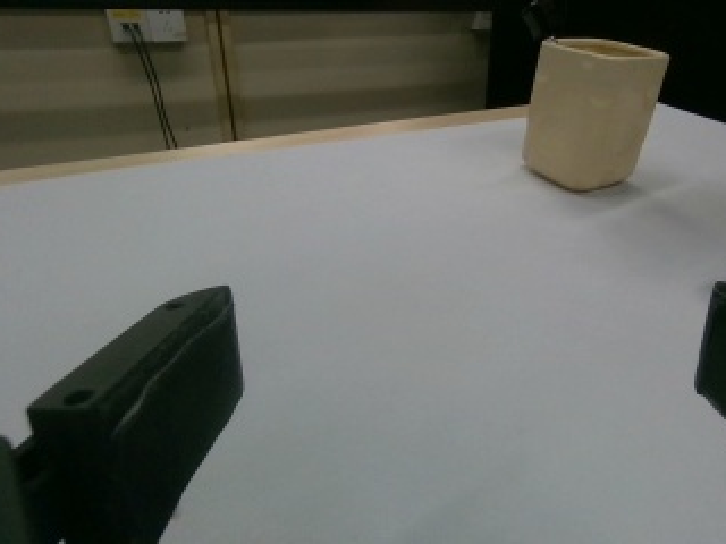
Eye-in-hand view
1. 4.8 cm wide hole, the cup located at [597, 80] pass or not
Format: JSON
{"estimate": false}
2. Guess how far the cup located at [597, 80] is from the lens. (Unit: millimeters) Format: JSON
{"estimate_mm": 363}
